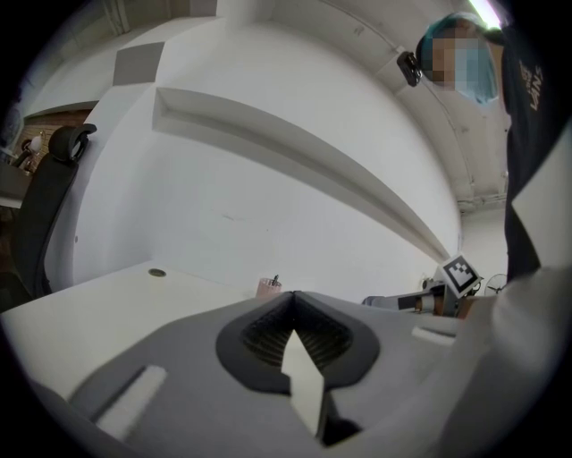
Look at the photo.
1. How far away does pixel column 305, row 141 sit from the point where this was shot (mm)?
563 millimetres
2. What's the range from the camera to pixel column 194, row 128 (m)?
0.493 metres
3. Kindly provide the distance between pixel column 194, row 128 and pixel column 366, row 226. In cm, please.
112.2 centimetres
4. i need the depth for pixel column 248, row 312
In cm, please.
6.5 centimetres
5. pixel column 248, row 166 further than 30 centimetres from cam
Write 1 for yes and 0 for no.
1
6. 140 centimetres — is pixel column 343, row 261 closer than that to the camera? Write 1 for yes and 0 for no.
1
